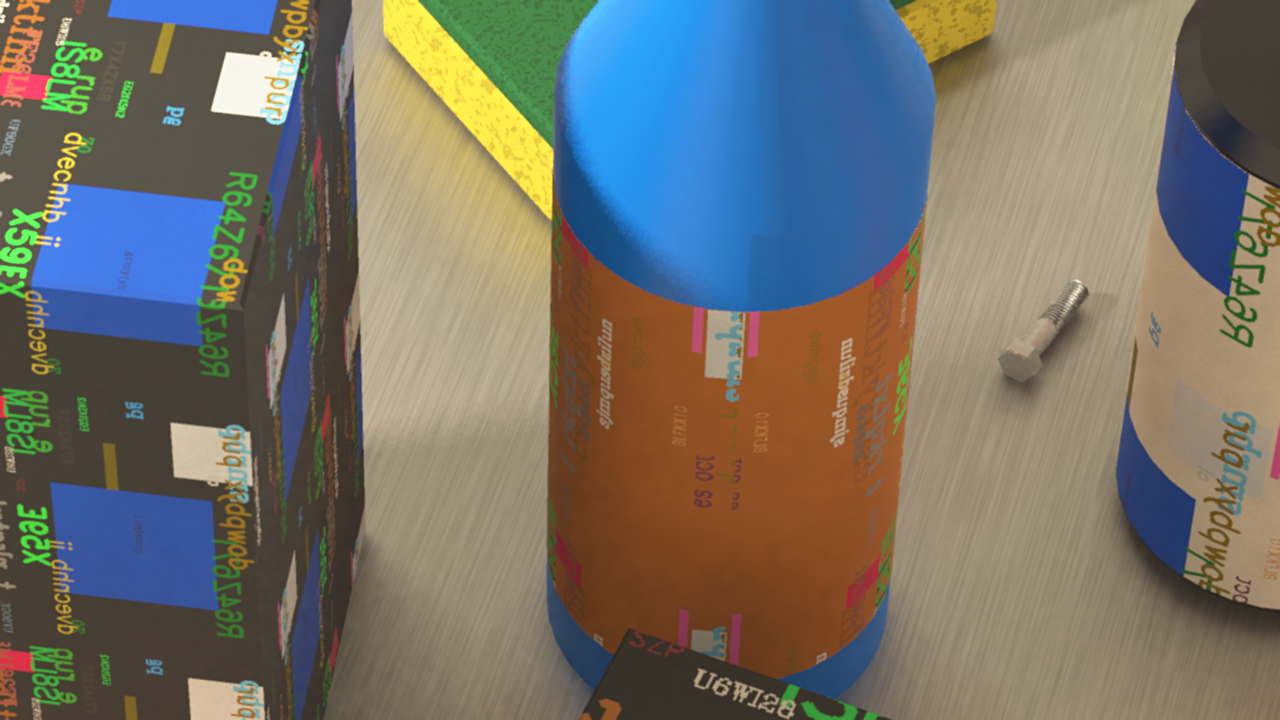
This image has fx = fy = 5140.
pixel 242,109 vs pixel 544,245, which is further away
pixel 544,245
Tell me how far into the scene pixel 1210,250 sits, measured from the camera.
36.3in
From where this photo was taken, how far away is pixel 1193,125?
35.8in
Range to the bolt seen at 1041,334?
40.3in
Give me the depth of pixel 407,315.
40.7in
